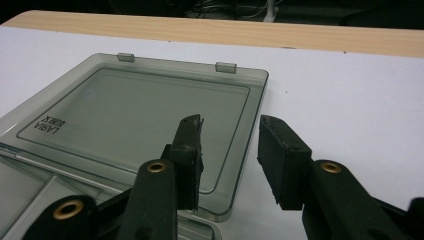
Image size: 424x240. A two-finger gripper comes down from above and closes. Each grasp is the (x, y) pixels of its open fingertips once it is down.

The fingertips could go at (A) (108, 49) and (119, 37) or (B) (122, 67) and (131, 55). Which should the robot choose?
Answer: B

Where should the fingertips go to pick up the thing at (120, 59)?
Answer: [[115, 72], [138, 50]]

